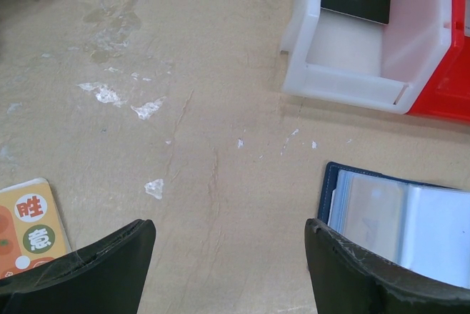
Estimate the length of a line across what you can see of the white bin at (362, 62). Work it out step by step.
Actual size ≈ 12.4 cm
Edge pixels: (288, 56), (443, 56)
Size in pixels = 443 - 288 = 155 px
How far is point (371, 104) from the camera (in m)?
0.274
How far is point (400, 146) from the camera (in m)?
0.309
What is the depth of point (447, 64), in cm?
24.8
